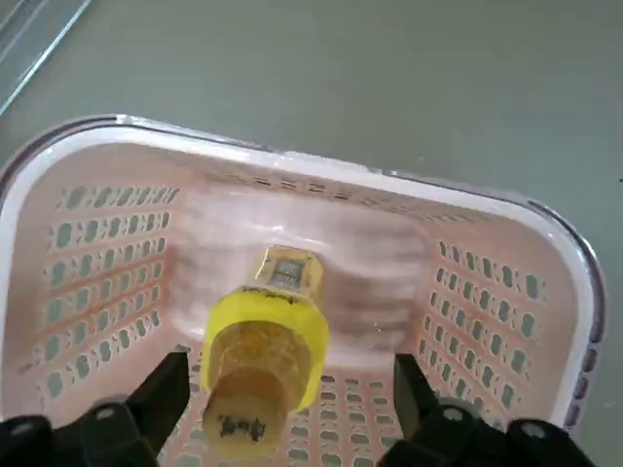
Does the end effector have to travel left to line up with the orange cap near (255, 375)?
yes
